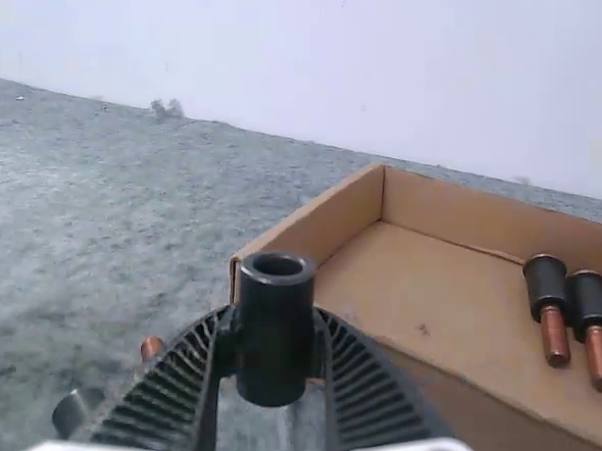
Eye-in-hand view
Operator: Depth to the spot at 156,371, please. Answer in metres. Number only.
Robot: 0.094
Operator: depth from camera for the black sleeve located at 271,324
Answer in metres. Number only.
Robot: 0.112
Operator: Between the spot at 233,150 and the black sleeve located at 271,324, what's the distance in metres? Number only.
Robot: 0.329
